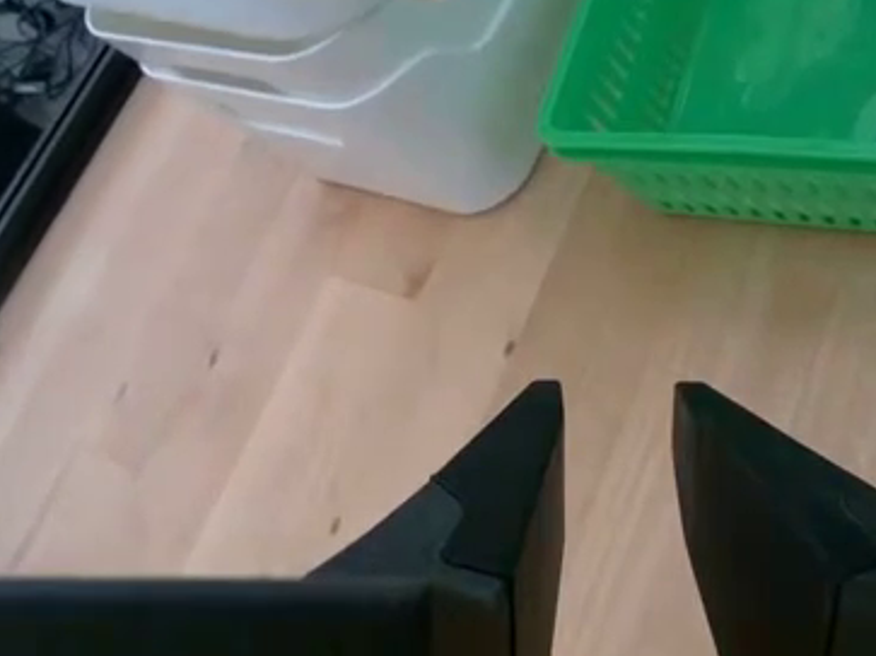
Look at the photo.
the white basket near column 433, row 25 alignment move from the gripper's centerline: Left by 1.7in, then up by 2.0in.
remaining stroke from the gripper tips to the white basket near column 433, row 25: 6.0in.
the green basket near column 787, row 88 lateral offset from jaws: Right by 2.8in.
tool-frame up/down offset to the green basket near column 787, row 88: Up by 1.2in.
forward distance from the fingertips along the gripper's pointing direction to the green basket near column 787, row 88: 7.0in.
